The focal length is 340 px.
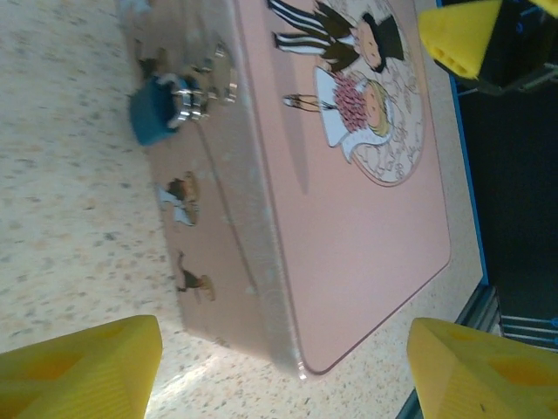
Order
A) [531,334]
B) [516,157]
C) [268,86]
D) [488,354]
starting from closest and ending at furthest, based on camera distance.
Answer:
[488,354] → [268,86] → [516,157] → [531,334]

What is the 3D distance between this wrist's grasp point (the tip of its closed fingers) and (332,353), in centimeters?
5.4

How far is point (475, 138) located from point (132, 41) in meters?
0.62

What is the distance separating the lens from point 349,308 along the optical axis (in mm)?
148

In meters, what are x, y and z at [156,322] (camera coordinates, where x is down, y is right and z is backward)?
(0.030, -0.033, -0.091)

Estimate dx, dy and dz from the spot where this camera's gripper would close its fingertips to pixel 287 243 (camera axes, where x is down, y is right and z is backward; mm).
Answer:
(-21, 2, -31)

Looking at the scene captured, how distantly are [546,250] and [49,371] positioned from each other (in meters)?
0.72

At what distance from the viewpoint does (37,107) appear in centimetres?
14.4

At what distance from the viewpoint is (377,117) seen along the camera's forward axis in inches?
7.12

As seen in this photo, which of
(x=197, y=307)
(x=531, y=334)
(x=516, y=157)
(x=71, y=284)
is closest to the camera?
(x=71, y=284)

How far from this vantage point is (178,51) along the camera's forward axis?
13.9 centimetres

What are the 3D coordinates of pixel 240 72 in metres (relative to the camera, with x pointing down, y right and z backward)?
(-0.047, -0.013, -0.117)

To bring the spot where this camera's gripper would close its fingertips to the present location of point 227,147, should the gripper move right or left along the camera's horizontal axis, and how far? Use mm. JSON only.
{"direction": "left", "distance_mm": 21}

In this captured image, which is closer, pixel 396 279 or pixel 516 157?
pixel 396 279

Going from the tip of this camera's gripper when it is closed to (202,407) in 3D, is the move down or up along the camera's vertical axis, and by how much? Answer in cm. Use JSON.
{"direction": "down", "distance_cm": 7.6}

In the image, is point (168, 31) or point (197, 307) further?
point (197, 307)

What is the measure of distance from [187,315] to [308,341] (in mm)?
79

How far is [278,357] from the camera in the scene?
0.13 m

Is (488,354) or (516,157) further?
(516,157)

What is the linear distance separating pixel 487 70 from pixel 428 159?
0.10 metres

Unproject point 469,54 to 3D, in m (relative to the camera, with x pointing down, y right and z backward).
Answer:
(-0.118, 0.146, -0.257)

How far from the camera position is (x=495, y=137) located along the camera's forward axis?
588 mm

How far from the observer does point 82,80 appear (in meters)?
0.16

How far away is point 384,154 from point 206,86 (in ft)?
0.33

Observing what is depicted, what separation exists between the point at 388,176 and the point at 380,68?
0.06 metres

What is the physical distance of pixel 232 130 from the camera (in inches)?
4.91

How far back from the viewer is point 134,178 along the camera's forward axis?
0.17 metres
